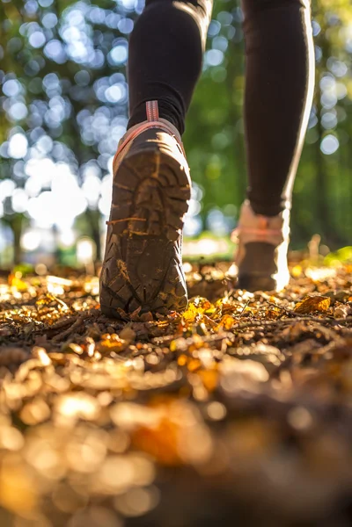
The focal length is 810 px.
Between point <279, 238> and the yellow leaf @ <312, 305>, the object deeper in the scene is point <279, 238>.
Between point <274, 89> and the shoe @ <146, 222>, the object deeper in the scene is point <274, 89>.
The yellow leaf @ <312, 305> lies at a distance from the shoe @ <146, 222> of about 25.9 centimetres.
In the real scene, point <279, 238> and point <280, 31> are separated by 32.3 centimetres, point to point.
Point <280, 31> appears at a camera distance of 110.9 centimetres.
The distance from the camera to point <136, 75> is 106.8 centimetres.
